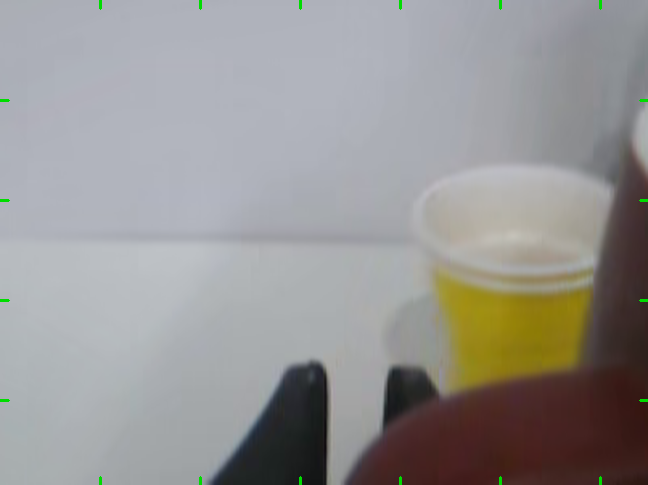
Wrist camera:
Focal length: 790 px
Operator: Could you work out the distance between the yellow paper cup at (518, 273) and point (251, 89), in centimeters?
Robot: about 19.8 centimetres
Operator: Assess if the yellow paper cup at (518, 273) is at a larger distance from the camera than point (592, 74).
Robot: no
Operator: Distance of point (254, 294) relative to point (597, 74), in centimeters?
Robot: about 19.0 centimetres
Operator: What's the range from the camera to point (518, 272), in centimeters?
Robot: about 23.6 centimetres
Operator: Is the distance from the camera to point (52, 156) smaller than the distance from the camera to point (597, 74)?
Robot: no
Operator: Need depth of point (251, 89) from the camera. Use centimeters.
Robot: about 38.8 centimetres
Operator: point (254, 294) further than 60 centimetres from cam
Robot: no
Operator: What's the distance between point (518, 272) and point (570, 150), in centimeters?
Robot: about 16.3 centimetres
